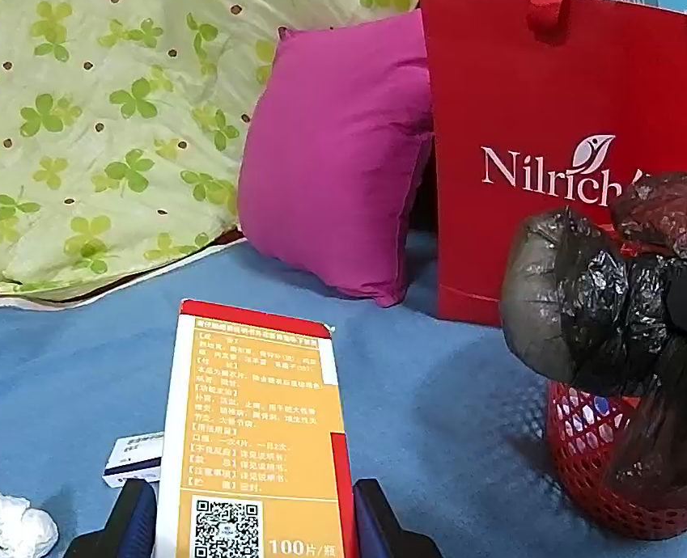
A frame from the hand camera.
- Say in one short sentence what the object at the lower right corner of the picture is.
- It is a red plastic basket with holes in its sides.
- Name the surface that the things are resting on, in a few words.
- A blue cloth surface
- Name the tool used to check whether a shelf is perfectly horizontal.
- A spirit level
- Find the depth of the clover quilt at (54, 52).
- about 0.837 m
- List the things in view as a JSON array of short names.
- ["medicine box", "pillow", "patterned quilt", "shopping bag", "plastic bag", "basket", "small white box", "white wad", "gripper"]
